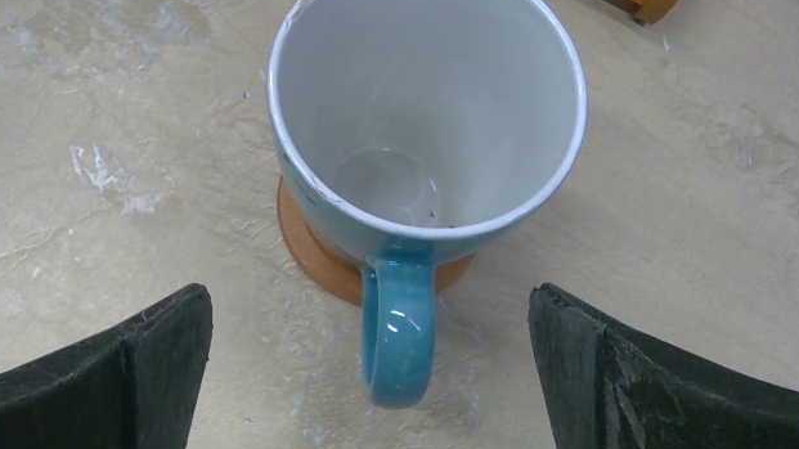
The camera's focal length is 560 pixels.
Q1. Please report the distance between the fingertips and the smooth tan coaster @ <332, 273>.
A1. It's 8.0cm.

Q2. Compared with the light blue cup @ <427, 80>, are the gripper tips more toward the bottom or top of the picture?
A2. The gripper tips are closer to the bottom edge than the light blue cup @ <427, 80>.

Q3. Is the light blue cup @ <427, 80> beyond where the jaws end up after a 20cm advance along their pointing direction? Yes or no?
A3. No

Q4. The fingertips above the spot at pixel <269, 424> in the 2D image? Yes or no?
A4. Yes.

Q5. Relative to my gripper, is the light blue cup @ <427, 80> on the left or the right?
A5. Right, no doubt.

